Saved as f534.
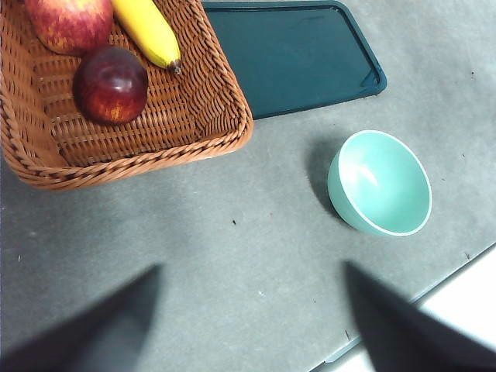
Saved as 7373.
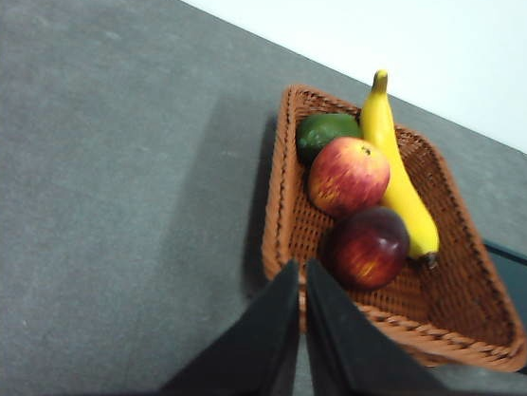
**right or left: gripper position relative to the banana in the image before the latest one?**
right

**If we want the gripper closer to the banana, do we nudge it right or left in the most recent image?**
right

